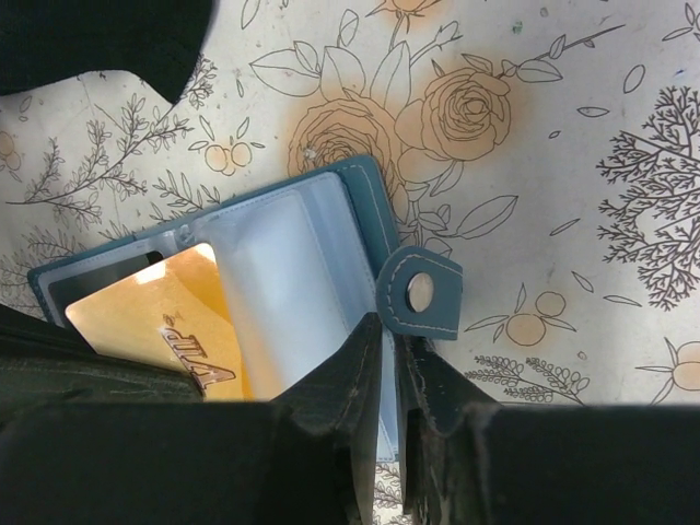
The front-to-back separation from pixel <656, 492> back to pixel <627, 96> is 9 cm.
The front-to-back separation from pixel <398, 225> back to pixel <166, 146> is 3 cm.
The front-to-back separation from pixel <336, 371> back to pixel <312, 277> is 6 cm.
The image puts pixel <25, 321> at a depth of 17 cm.
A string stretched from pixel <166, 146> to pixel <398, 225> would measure 9 cm.
